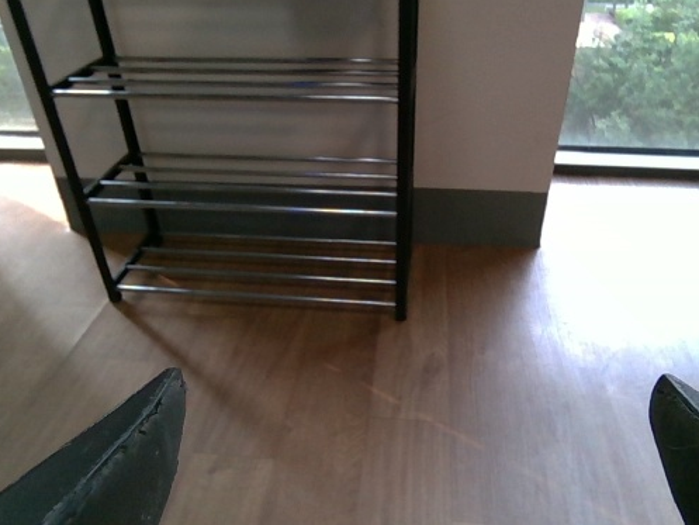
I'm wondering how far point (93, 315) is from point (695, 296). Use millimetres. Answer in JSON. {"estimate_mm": 1003}
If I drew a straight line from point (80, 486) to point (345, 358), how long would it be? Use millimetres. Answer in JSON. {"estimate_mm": 760}
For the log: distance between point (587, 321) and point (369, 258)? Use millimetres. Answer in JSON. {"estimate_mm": 396}
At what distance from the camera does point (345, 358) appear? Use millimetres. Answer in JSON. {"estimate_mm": 821}
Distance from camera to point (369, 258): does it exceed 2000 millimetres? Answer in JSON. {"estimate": false}
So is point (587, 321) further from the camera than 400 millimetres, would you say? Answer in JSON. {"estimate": true}
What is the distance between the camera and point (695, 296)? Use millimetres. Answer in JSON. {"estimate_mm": 923}
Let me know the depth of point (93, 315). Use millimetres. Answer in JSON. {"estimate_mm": 919}
